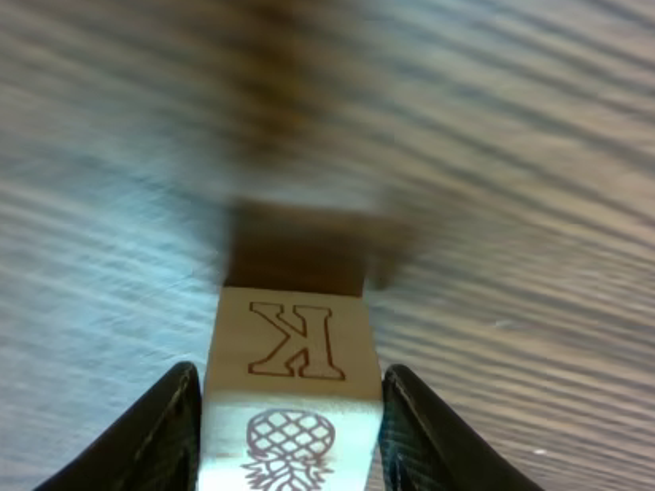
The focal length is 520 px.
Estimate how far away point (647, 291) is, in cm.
11.1
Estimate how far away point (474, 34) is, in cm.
8.8
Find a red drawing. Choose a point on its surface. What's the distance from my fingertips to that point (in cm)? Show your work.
Where the fingertips would meet: pixel (286, 392), depth ~ 9.5 cm
Red drawing: pixel (290, 434), depth ~ 8.7 cm
Forward = object depth - fingertip depth = 8.7 - 9.5 = -0.8 cm
Right of the fingertips ~ 0.1 cm
Down from the fingertips ~ 0.4 cm
Total distance = sqrt(forward**2 + right**2 + down**2) = sqrt((-0.8)**2 + 0.1**2 + 0.4**2) = 0.9 cm
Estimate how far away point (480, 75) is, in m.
0.091
